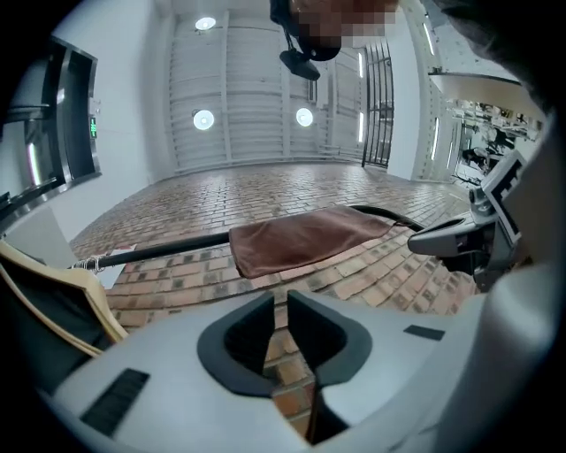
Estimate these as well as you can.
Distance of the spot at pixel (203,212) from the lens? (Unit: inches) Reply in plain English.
Along the camera's viewing axis, the spot at pixel (203,212) is 32.1 inches out.

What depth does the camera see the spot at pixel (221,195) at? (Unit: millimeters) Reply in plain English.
The spot at pixel (221,195) sits 1109 millimeters from the camera.

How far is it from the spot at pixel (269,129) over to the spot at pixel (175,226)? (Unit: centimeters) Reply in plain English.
The direct distance between the spot at pixel (269,129) and the spot at pixel (175,226) works out to 435.2 centimeters.

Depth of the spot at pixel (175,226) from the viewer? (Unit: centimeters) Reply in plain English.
The spot at pixel (175,226) sits 66.2 centimeters from the camera.

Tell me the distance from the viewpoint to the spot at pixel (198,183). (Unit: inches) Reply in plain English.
The range from the camera to the spot at pixel (198,183) is 66.8 inches.

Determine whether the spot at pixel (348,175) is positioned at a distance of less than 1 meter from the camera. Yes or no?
No

